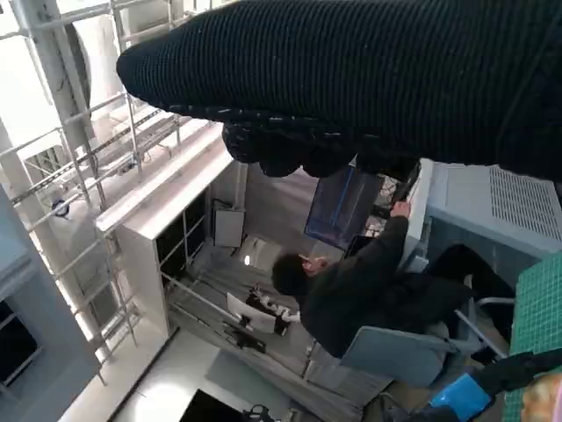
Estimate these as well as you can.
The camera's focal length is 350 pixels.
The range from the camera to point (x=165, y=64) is 7.7 centimetres.
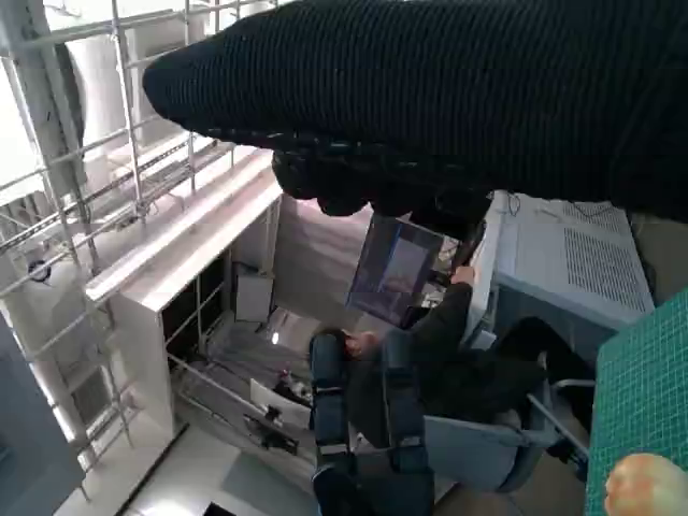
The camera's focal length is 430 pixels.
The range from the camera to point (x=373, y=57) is 6.7 centimetres.
